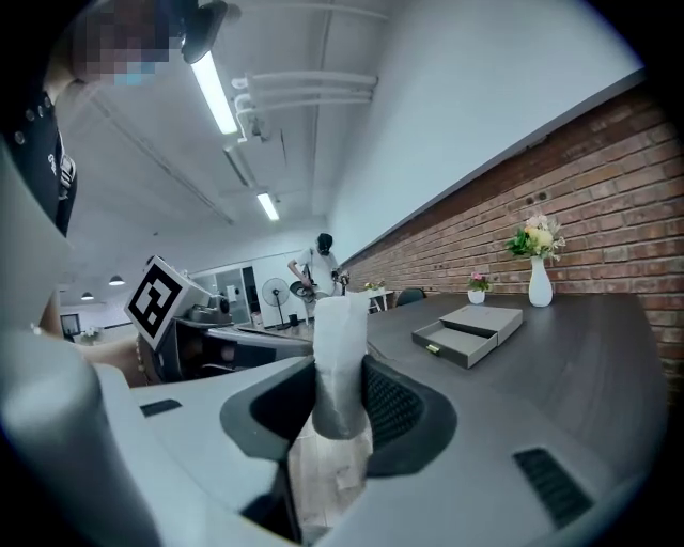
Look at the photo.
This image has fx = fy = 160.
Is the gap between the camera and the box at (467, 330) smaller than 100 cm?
Yes.
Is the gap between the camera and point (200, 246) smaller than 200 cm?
No.
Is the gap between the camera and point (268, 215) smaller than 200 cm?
No.
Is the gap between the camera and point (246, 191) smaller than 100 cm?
No.
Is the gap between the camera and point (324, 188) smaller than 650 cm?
Yes.
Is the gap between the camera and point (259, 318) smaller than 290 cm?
No.
